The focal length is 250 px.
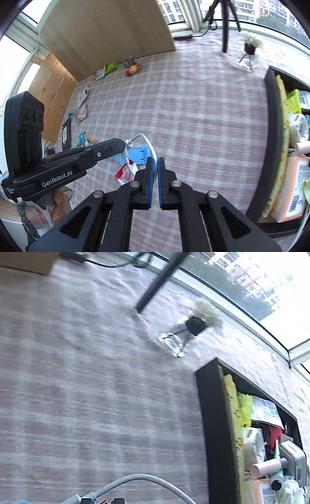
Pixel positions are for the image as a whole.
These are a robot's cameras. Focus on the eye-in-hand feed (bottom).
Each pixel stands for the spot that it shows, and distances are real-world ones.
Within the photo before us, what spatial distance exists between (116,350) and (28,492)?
0.644 feet

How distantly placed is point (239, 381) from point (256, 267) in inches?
14.30

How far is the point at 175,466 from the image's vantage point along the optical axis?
0.28 m

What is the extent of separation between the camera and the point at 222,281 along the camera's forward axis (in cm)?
61.3

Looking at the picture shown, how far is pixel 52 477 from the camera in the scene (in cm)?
18.7

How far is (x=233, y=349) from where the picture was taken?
22.41 inches

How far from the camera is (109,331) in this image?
32.1cm

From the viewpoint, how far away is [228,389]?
35.7 centimetres

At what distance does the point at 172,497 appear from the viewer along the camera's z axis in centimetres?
25.8

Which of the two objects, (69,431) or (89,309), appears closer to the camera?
(69,431)

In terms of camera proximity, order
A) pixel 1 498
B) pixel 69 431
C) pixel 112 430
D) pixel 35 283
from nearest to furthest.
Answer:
pixel 1 498 < pixel 69 431 < pixel 112 430 < pixel 35 283

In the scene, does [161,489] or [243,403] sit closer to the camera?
[161,489]

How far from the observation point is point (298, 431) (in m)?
0.55

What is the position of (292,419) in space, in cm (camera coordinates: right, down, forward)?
(33.4, 7.7, 54.4)

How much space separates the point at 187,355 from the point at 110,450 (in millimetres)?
231

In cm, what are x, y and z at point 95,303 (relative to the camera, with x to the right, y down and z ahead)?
(-7.6, -10.4, 33.2)

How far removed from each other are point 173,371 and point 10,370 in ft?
0.73
